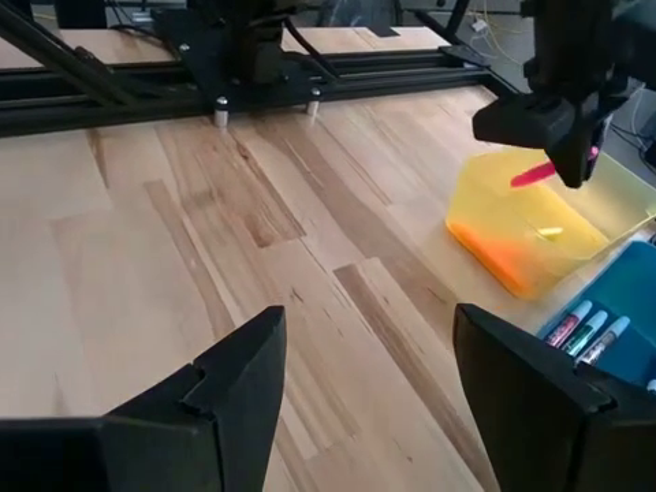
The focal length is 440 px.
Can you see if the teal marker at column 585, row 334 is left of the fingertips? No
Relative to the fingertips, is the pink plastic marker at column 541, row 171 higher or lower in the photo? Higher
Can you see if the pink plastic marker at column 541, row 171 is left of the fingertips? No
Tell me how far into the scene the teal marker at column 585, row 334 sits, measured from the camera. Approximately 35.0 cm
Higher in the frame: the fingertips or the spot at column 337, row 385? The fingertips
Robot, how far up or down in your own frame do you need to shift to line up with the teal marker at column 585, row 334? 13.4 cm down
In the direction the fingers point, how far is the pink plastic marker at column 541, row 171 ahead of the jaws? Approximately 30.5 cm
